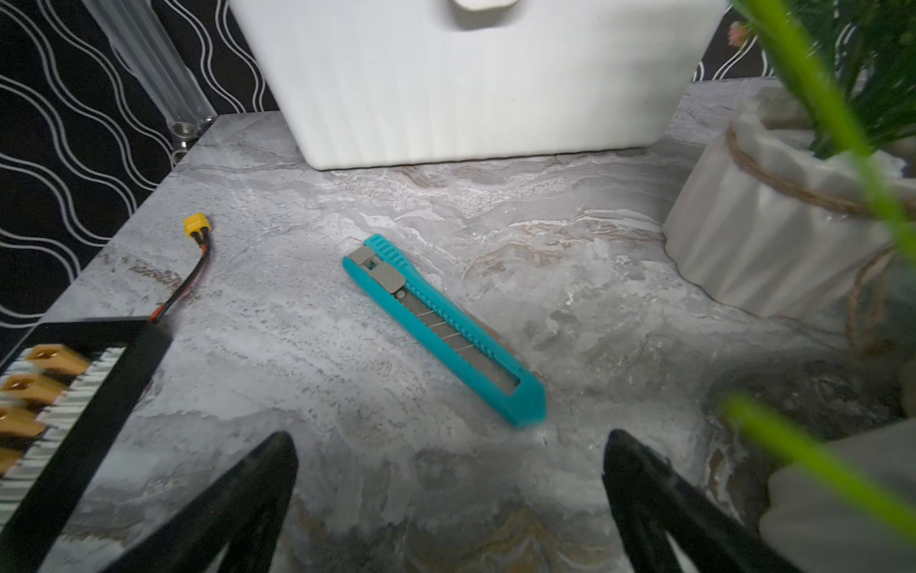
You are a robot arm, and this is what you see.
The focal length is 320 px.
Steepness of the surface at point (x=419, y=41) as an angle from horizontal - 83°
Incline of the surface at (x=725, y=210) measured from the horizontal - 89°
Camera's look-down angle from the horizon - 52°
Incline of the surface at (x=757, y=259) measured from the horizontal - 87°
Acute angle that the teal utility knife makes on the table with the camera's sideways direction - 43°
